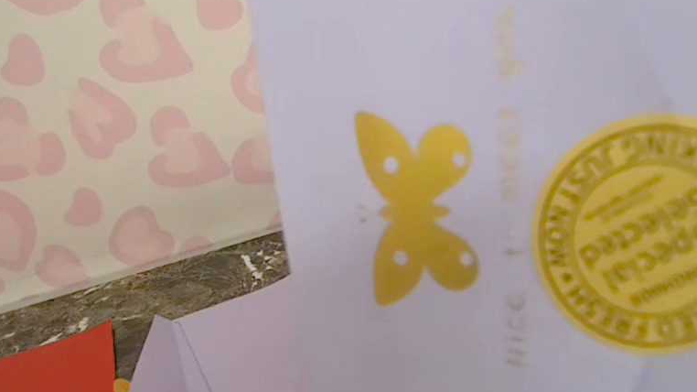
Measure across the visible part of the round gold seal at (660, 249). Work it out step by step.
Physical size ≈ 2.4 cm
Endpoints: (660, 116), (660, 353)
Size in pixels = 353 - 116 = 237 px
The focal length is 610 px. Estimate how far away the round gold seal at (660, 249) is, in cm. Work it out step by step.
Distance from the camera = focal length · physical size / size in pixels = 610 · 2.4 / 237 = 6.2 cm
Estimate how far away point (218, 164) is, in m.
0.57
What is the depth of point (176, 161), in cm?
55.5
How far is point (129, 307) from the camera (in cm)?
53.1
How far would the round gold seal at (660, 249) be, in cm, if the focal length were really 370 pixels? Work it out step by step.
Distance from the camera = focal length · physical size / size in pixels = 370 · 2.4 / 237 = 3.7 cm
